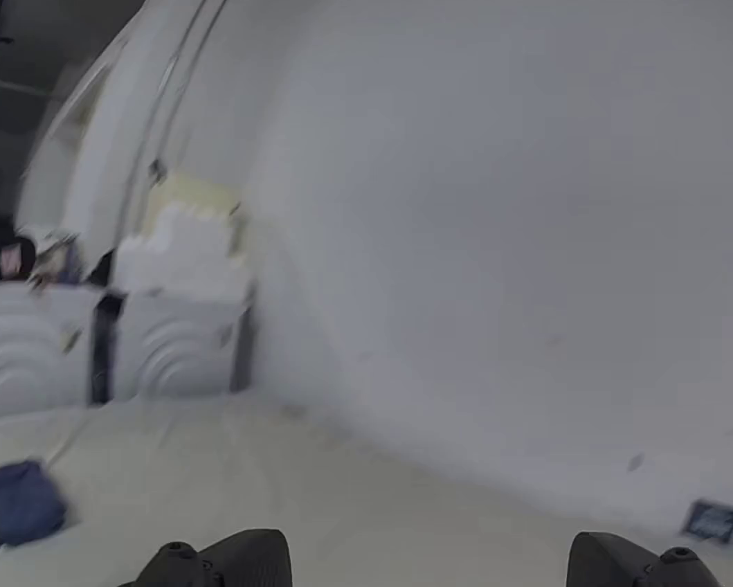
From the camera's point of view, is point (327, 223) more than 300 centimeters away? Yes or no?
=> no
What's farther from the viewpoint: point (257, 350) or point (565, 114)?
=> point (257, 350)
Depth to point (122, 430), please. Answer in cm.
=> 90.8 centimeters
What's the range from the camera to point (151, 484), in cm?
=> 69.7 centimeters
I'm checking: point (333, 475) further than 50 centimeters from the camera? Yes or no?
=> yes
If I drew a straight line from point (472, 85) to point (122, 430), how long would it be, in cm?
=> 159.4 centimeters
